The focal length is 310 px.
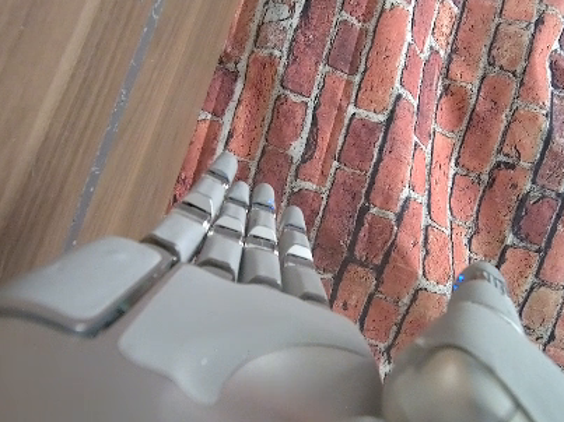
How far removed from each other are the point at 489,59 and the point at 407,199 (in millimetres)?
329

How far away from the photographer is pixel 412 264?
549 millimetres

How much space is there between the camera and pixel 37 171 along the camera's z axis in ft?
0.672

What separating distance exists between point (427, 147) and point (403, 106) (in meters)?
0.101

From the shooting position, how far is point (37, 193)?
0.693 ft

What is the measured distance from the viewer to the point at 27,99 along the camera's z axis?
18.1 centimetres

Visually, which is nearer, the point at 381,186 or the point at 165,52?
the point at 165,52

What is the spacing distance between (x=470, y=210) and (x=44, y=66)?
2.273 ft

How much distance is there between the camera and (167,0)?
0.309 meters

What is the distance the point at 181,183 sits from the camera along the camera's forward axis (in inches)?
22.36

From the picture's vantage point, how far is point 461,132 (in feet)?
2.060

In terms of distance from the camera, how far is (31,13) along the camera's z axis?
16.6cm

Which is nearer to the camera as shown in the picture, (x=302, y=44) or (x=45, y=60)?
(x=45, y=60)

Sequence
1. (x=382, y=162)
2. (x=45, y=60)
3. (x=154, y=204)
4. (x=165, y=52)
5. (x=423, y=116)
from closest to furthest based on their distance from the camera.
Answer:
(x=45, y=60)
(x=165, y=52)
(x=154, y=204)
(x=382, y=162)
(x=423, y=116)

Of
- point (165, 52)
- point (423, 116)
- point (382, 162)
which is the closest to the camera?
point (165, 52)

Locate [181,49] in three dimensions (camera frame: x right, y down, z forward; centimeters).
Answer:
(-12.0, -18.0, 38.0)

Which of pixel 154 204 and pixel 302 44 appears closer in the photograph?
pixel 154 204

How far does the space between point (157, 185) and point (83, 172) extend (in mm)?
190

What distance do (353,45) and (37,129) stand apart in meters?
0.511

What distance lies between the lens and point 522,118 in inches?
23.10

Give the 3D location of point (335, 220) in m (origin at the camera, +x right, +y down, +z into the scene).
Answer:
(0.098, 0.015, 0.560)

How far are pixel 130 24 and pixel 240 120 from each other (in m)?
0.321

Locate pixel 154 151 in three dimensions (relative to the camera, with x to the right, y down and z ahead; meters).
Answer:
(-0.158, -0.069, 0.396)
